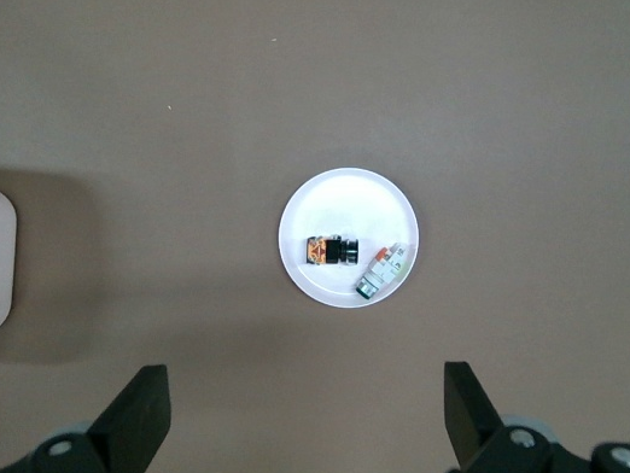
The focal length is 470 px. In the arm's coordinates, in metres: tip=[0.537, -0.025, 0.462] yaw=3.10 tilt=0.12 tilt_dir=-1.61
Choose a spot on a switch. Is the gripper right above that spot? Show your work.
Switch: pixel (334, 253)
Where the gripper would land: (326, 251)
Gap right in the image ≈ 0.010 m
Gap up in the image ≈ -0.004 m
Image right, in the arm's axes = (cos(yaw), sin(yaw)) = (cos(3.10), sin(3.10)) = (-0.999, 0.042)
Image up, in the arm's axes = (-sin(yaw), cos(yaw)) = (-0.042, -0.999)
Move = gap right × image right + gap up × image up = 0.010 × (-0.999, 0.042) + (-0.004) × (-0.042, -0.999) = (-0.010, 0.004) m
Goal = tip + move = (0.537, -0.025) + (-0.010, 0.004) = (0.527, -0.021) m
Length of the move = √((-0.010)² + 0.004²) = 0.011 m
Lined up (within 0.02 m)? 0.011 < 0.02, so yes
